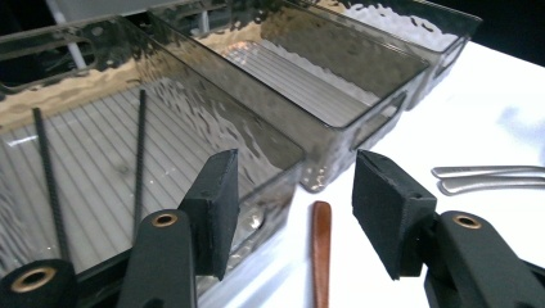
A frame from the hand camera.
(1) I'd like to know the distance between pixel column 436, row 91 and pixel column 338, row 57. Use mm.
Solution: Approximately 148 millimetres
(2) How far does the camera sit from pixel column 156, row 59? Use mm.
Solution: Approximately 265 millimetres
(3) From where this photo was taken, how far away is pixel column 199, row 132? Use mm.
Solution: Approximately 272 millimetres
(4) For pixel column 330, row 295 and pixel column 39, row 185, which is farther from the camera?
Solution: Pixel column 39, row 185
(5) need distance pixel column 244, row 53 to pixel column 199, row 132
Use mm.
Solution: Approximately 180 millimetres
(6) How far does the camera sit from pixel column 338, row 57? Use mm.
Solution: Approximately 333 millimetres
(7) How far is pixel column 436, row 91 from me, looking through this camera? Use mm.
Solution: Approximately 370 millimetres
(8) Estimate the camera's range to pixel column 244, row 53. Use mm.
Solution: Approximately 399 millimetres
